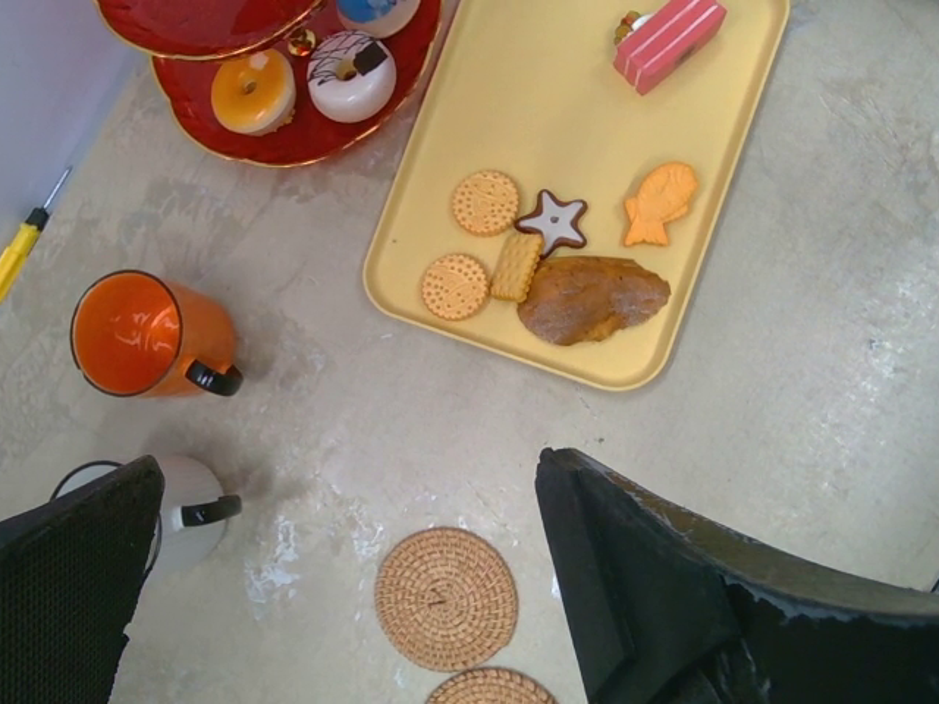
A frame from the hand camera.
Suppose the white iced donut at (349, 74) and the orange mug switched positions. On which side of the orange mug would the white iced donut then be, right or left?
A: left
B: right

A

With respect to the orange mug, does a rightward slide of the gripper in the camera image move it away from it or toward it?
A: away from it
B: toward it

A

